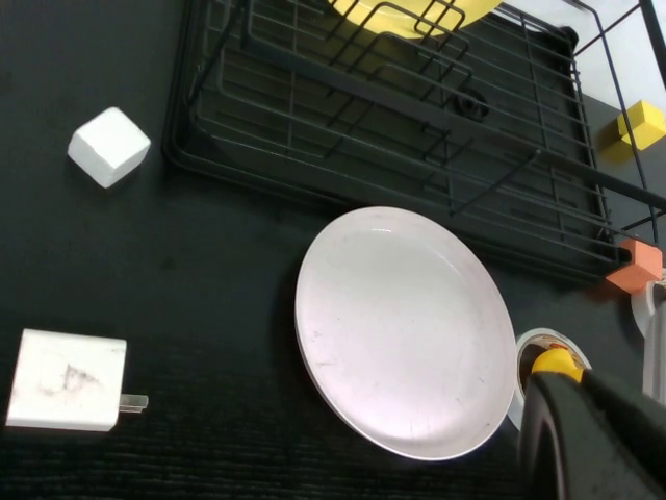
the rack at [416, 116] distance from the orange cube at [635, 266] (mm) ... 321
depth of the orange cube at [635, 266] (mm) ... 609
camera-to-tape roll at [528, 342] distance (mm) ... 533
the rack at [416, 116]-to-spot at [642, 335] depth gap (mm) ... 206
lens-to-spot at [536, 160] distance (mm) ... 465
